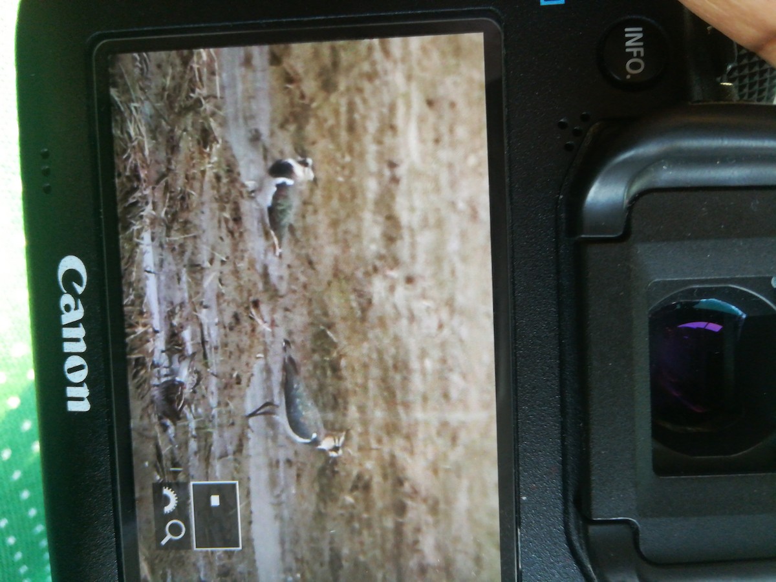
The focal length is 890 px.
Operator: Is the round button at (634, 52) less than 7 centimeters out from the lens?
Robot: no
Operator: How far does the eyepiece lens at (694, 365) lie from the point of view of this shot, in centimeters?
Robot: 10.5 centimeters, roughly.
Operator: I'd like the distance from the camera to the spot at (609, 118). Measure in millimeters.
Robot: The depth is 103 millimeters.
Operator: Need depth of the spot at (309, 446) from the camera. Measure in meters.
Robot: Depth: 0.106 meters.
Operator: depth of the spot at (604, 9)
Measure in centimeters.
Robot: The camera is 10.3 centimeters from the spot at (604, 9).
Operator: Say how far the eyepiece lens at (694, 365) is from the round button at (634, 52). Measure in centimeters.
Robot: Roughly 3.7 centimeters in a straight line.
